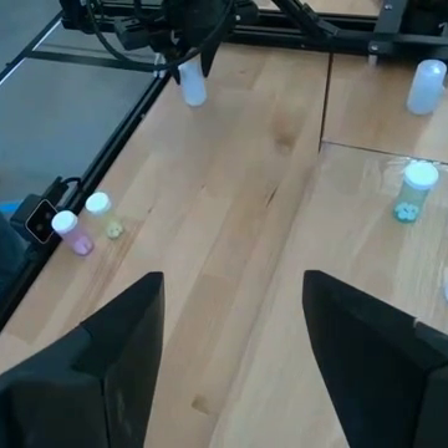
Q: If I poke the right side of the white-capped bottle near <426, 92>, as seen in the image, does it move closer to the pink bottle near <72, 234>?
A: yes
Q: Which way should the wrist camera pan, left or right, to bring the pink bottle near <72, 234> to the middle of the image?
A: left
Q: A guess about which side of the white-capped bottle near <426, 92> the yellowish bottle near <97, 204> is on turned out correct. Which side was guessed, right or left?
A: left
